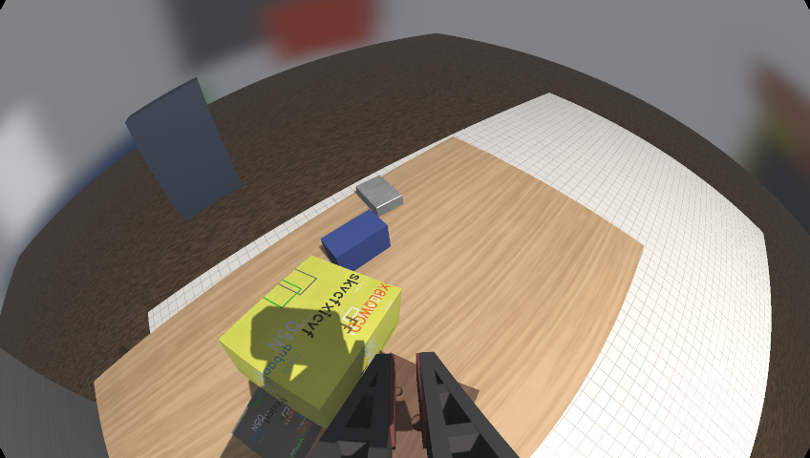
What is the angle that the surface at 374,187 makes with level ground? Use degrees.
approx. 0°
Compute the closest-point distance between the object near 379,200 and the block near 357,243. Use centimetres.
approx. 2.1 centimetres
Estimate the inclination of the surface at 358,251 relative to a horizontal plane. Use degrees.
approx. 90°
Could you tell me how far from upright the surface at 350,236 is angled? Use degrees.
approx. 90°
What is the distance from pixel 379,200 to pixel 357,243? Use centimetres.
approx. 8.4 centimetres
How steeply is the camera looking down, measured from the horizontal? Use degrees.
approx. 48°
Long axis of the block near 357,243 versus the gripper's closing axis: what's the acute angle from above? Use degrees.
approx. 38°
